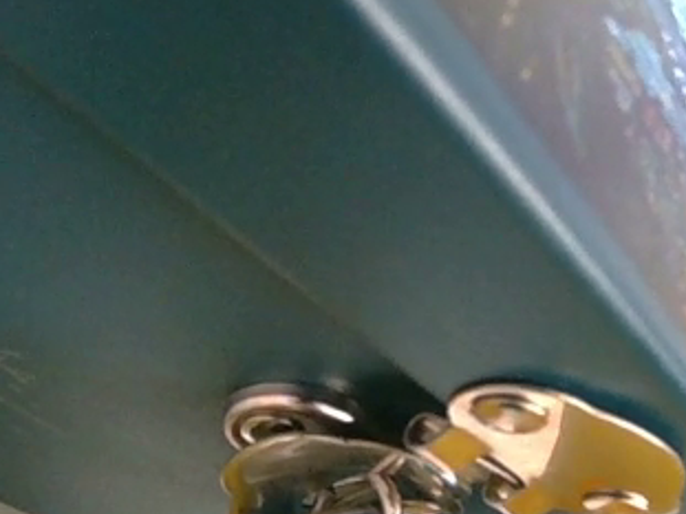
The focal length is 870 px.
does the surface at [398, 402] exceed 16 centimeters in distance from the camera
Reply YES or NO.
NO.
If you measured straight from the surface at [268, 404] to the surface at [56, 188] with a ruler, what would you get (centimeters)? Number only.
2.6
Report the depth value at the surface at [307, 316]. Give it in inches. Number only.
2.5
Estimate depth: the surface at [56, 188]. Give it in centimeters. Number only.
5.5
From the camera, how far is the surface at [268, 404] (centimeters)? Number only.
7.2
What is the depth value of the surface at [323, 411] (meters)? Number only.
0.072
